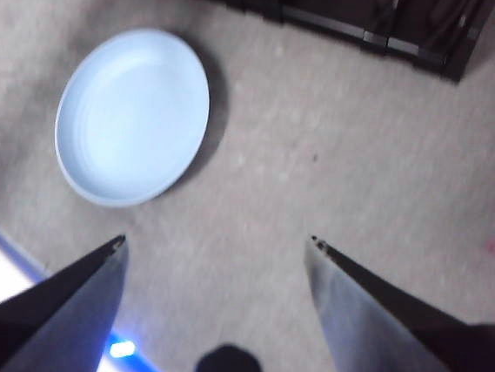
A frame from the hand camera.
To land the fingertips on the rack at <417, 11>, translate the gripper 182 mm to the right, 76 mm up and 282 mm forward.
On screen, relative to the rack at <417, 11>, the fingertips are lower.
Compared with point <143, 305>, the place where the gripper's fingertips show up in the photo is higher.
